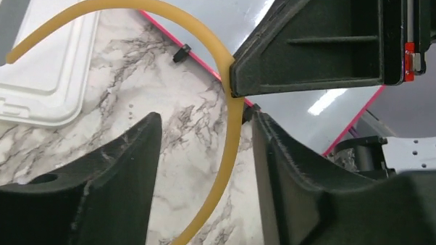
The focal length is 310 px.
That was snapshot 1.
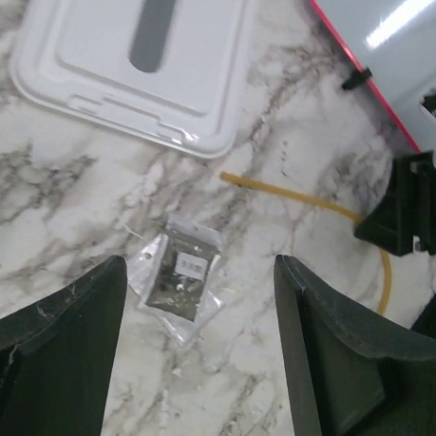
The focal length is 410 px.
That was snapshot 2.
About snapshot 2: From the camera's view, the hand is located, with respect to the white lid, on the right.
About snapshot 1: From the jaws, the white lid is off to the left as seen in the photo.
